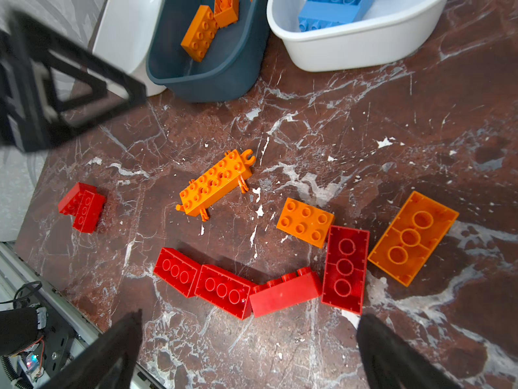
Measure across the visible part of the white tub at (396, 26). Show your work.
Physical size ~ 13.8 cm
Edges: (277, 35), (429, 35)
Apparent size = 429 - 277 = 152 px
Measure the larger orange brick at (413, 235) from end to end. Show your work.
Physical size ~ 6.4 cm
Edges: (387, 273), (437, 202)
Apparent size = sqrt((437 - 387)**2 + (273 - 202)**2) = 87 px
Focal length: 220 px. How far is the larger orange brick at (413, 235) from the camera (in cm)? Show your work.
Distance = focal length * physical size / apparent size = 220 * 6.4 / 87 = 16.2 cm
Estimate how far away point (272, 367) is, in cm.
21.7
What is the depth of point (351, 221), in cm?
21.4
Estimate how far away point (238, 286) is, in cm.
23.5
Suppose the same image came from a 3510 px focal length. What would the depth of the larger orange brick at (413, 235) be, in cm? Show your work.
Distance = focal length * physical size / apparent size = 3510 * 6.4 / 87 = 258.2 cm
